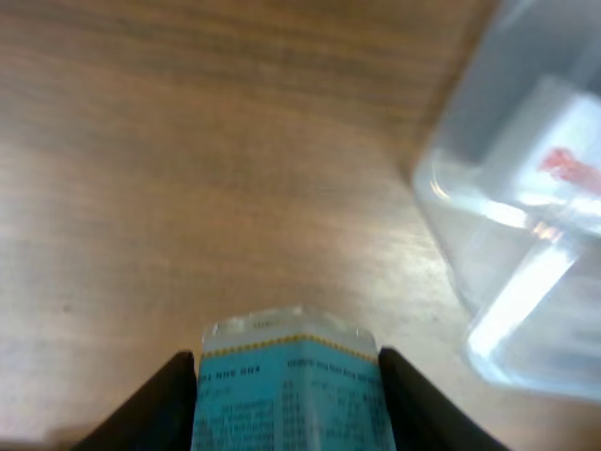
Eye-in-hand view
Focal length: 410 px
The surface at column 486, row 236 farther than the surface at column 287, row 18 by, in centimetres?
7.0
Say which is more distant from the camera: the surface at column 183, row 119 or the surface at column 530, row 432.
surface at column 530, row 432
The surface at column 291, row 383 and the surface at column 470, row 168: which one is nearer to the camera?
surface at column 291, row 383
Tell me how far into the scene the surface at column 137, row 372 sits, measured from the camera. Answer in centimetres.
27.0
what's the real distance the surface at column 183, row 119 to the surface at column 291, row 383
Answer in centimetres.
13.9
